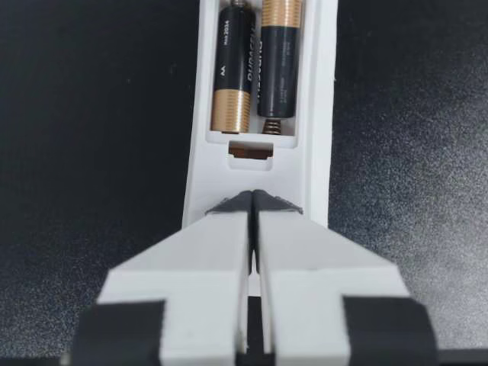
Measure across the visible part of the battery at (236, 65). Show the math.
Actual span ≈ 1.4 cm
Edge pixels: (215, 64), (253, 67)
Apparent span = sqrt((253 - 215)^2 + (67 - 64)^2) = 38 px
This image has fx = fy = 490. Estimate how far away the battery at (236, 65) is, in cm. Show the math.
Distance = focal length * actual span / apparent span = 490 * 1.4 / 38 = 18.1 cm
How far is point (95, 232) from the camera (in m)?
0.190
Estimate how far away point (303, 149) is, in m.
0.165
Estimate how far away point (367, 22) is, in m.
0.196
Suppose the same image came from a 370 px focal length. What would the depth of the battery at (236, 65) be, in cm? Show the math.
Distance = focal length * actual span / apparent span = 370 * 1.4 / 38 = 13.6 cm
